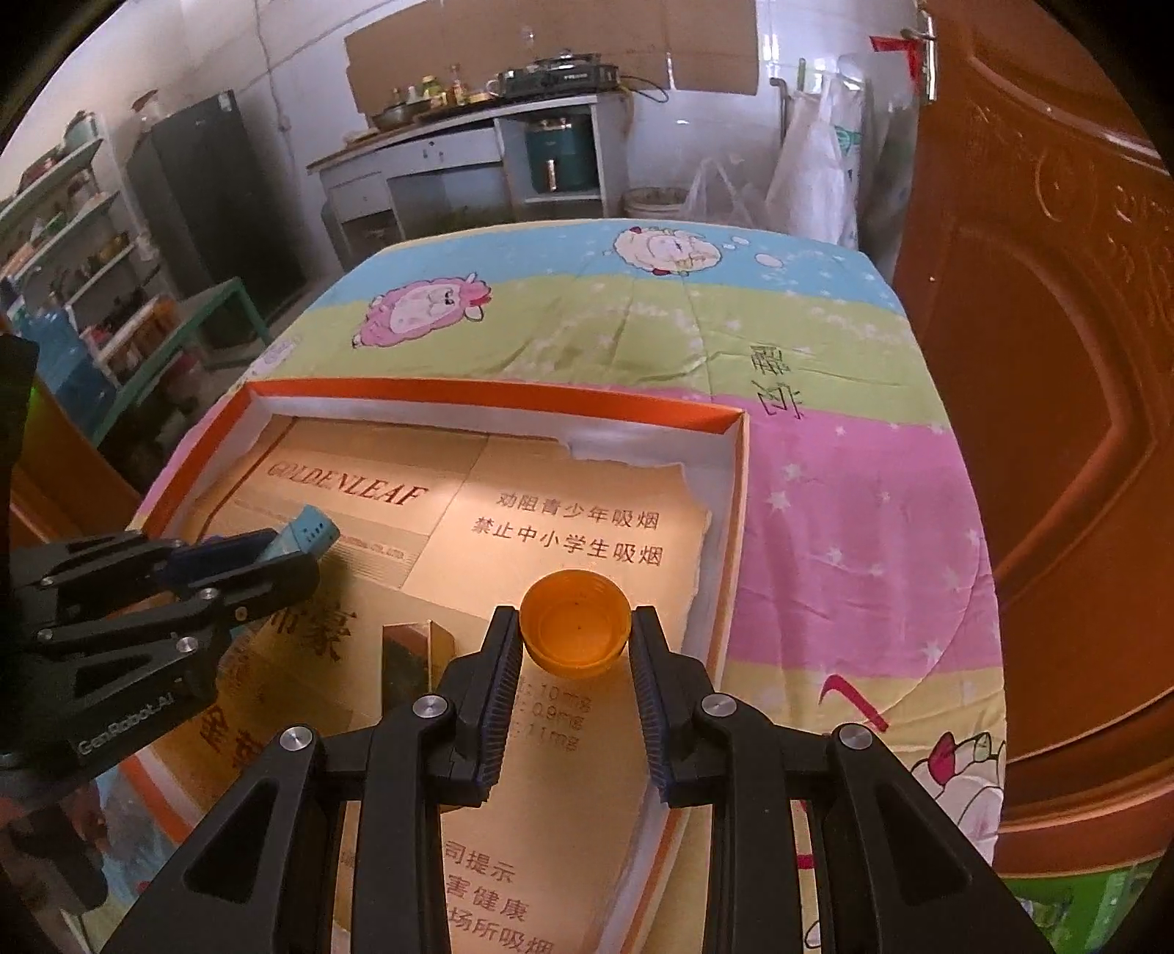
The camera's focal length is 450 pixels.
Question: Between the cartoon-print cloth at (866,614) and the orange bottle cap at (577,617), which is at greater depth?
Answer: The cartoon-print cloth.

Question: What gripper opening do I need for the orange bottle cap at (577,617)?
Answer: Approx. 3 centimeters.

